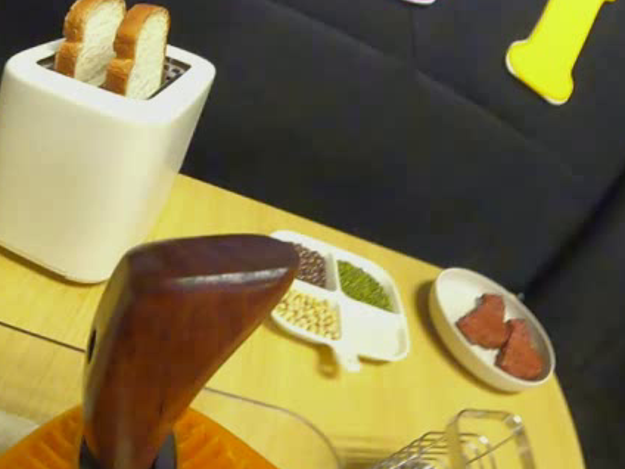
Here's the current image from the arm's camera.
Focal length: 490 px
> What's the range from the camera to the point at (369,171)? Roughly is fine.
about 69 cm
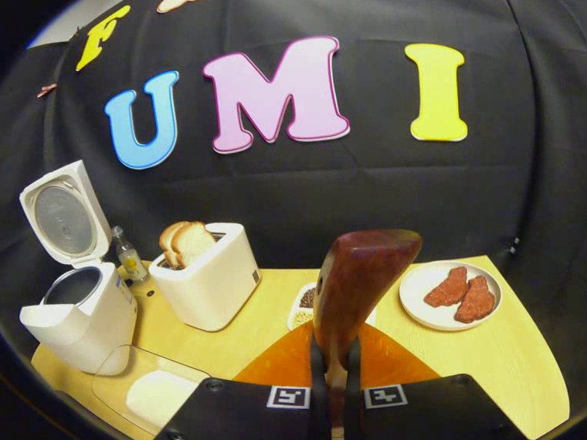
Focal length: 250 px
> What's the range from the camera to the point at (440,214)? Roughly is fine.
about 58 cm
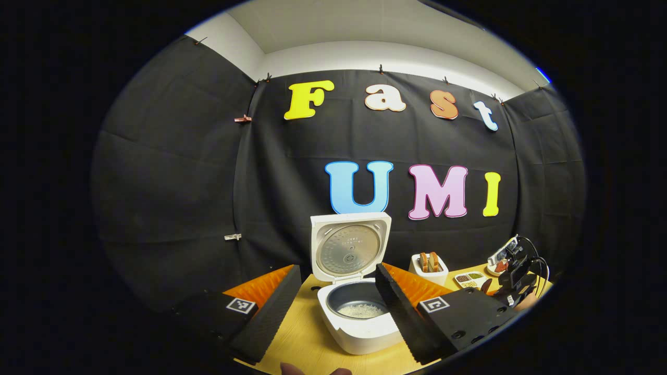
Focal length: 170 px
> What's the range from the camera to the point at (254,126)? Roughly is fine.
about 86 cm
